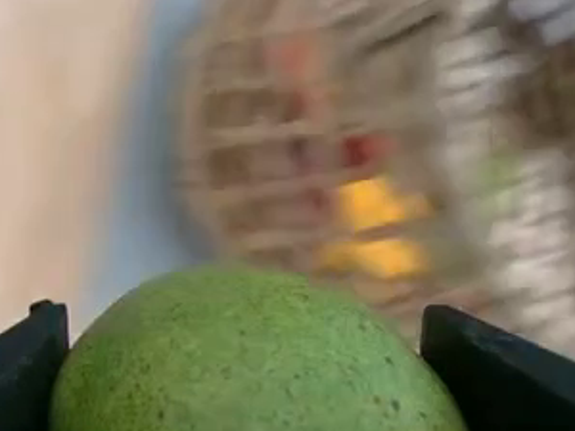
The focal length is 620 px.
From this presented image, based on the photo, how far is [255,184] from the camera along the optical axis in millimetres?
283

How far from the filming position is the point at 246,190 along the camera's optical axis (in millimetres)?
286

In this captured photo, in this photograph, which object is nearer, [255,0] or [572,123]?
[255,0]

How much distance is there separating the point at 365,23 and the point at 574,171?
0.976 feet

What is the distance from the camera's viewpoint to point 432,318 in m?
0.109

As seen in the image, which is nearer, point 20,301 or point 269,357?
point 269,357

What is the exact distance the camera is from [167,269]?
0.342 meters

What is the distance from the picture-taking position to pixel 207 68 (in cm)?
30.1

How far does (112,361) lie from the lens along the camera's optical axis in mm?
84

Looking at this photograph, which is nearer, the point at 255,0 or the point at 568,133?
the point at 255,0

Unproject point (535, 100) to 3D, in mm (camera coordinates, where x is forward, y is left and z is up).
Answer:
(487, -180, 85)

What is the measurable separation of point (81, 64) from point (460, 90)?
21.6cm

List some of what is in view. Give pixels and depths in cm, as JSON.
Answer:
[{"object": "green pear", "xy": [257, 420], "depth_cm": 7.7}]

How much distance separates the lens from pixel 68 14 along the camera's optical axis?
0.347 meters

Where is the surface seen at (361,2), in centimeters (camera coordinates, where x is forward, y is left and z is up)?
(25.4, -2.8, 8.5)

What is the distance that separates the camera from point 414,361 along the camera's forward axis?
95 mm

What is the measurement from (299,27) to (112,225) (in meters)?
0.143

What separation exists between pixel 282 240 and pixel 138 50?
0.568 ft
